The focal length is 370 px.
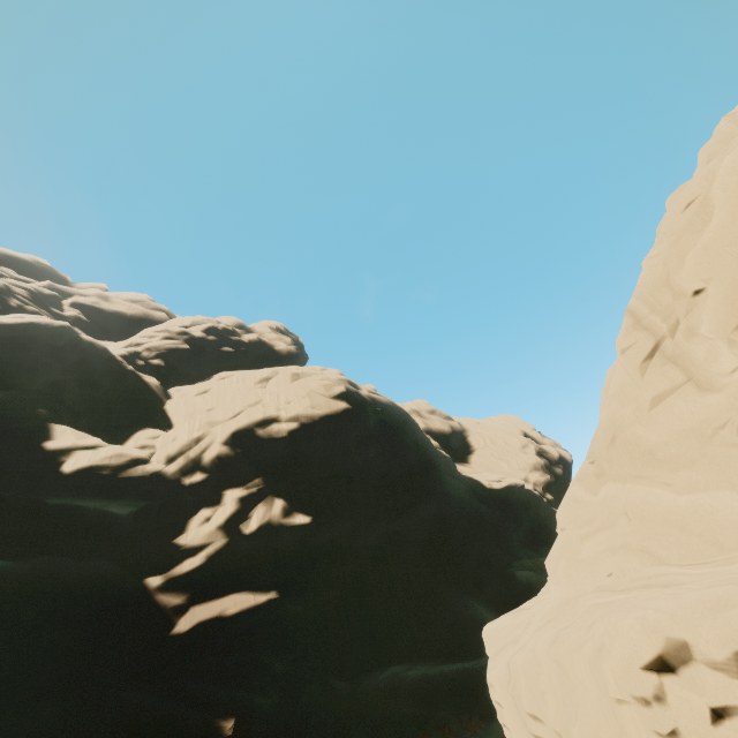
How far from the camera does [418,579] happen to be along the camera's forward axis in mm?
37438

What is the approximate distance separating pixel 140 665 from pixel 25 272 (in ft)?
272

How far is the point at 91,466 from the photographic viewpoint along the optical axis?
1230 inches

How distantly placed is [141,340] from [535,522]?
65.9 m

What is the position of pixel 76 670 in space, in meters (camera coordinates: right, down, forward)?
(-16.65, 17.17, 21.02)

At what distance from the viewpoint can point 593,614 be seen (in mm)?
10453

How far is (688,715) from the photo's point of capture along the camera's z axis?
757 centimetres

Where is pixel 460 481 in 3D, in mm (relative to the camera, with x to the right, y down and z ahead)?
(13625, 16710, 54844)

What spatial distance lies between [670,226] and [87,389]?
54.1 m

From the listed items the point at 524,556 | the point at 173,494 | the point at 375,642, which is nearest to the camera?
the point at 375,642

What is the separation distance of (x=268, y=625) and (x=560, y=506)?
2527 centimetres

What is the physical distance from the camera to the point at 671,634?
820cm

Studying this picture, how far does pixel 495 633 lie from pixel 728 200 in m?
22.2

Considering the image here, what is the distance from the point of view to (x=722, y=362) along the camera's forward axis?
12.9m

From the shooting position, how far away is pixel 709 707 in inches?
299

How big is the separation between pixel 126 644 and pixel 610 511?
28.8 meters

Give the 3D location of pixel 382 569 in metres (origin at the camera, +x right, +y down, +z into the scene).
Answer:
(1.29, 19.40, 35.78)

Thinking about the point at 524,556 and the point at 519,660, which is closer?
the point at 519,660

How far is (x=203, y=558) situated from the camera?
96.5 feet

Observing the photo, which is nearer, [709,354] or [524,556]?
[709,354]

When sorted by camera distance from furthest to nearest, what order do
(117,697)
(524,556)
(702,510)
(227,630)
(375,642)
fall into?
(524,556)
(375,642)
(227,630)
(117,697)
(702,510)

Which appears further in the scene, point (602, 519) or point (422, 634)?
point (422, 634)

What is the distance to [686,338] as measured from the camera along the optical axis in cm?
1408
